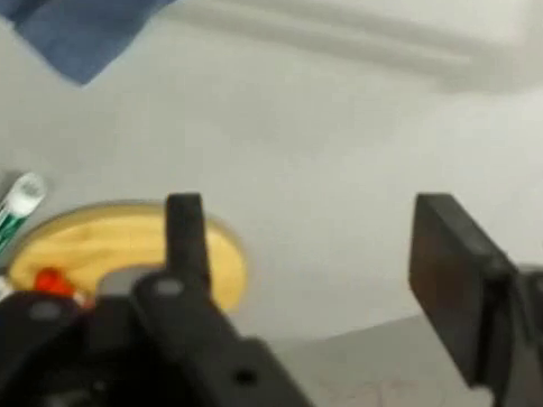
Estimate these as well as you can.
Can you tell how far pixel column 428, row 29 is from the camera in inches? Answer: 16.4 inches
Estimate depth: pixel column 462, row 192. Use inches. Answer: 21.0 inches
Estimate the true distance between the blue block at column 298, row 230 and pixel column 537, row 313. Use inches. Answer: no blue block in view
